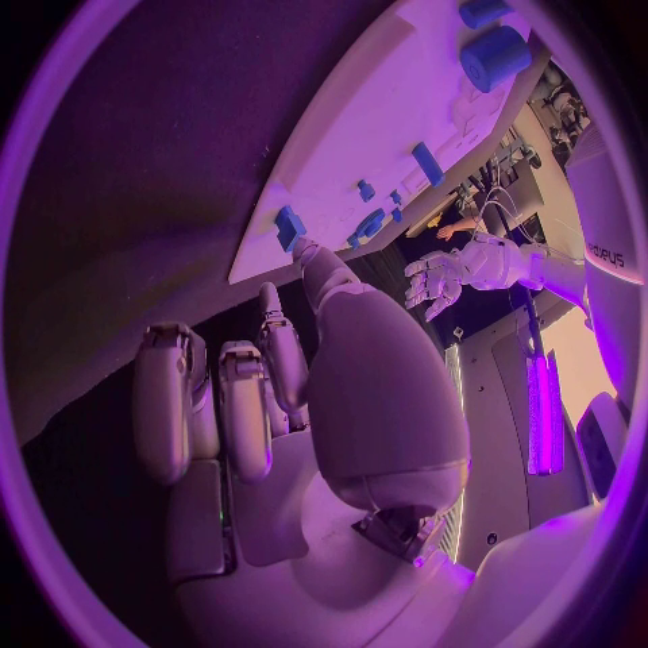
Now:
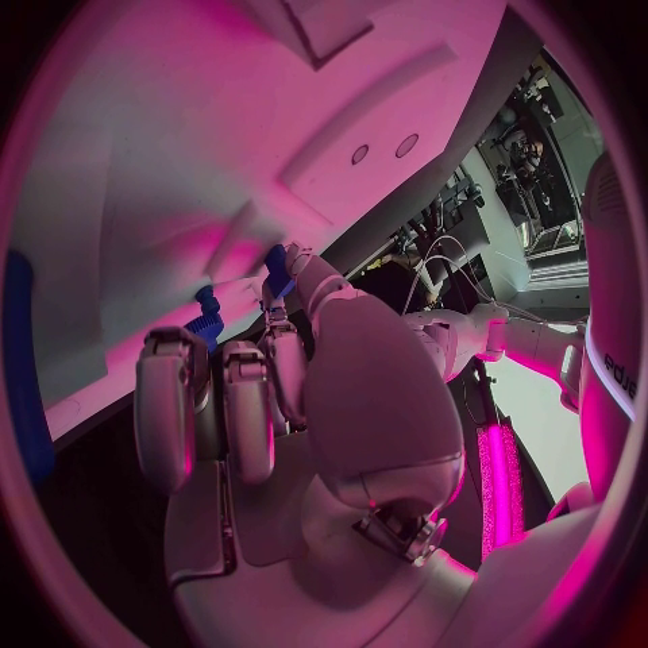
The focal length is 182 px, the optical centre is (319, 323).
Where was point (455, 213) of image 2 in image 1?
[511, 172]
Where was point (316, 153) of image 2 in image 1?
[448, 146]
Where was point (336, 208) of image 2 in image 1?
[443, 165]
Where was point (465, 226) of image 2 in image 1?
[520, 185]
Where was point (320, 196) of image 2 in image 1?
[443, 160]
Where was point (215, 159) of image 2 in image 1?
[431, 145]
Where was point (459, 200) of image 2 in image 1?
[514, 159]
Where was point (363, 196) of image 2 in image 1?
[453, 160]
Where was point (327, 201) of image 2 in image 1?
[443, 162]
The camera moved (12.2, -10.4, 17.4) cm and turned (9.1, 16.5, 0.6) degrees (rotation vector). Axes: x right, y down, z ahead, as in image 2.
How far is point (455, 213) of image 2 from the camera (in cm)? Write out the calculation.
Same point in image 1: (511, 172)
Lens distortion: too large to triangulate
Estimated depth ≈ 103.4 cm
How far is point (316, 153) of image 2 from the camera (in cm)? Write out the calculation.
Same point in image 1: (448, 146)
Lens distortion: too large to triangulate
Estimated depth ≈ 7.3 cm
